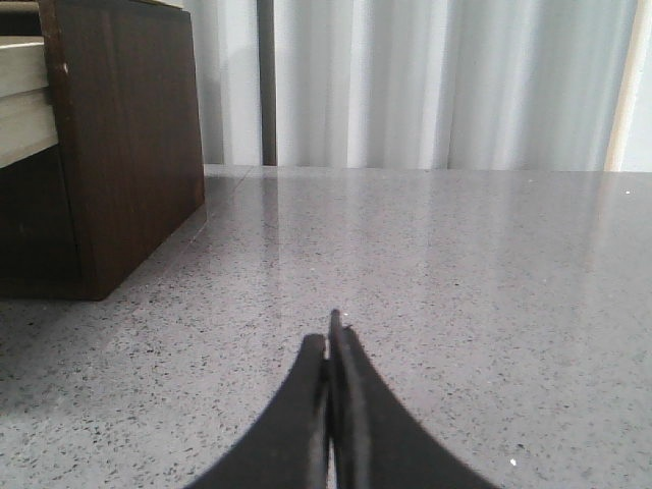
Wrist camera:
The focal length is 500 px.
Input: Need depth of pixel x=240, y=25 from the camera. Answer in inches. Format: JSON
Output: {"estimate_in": 28.2}
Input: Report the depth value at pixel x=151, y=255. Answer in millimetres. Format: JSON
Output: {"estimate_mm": 444}
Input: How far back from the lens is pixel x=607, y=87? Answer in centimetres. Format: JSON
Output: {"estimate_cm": 73.4}
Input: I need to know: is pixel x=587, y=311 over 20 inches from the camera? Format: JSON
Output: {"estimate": false}
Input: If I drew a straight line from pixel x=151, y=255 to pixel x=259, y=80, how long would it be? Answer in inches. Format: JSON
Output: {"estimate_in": 15.6}
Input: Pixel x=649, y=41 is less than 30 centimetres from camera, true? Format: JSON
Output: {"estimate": false}
